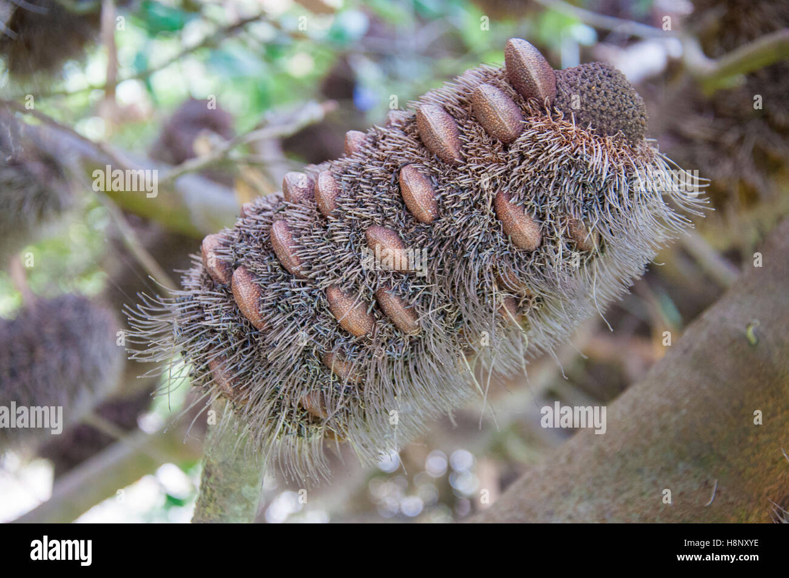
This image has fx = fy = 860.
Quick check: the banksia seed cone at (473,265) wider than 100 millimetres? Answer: No.
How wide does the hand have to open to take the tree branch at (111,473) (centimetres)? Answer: About 2.2 centimetres.
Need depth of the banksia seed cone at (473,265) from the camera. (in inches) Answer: About 8.1 inches.
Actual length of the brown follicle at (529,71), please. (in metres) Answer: About 0.018 metres.
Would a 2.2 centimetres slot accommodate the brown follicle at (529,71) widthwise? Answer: Yes.
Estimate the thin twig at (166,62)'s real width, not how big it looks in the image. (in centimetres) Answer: About 0.3 centimetres.
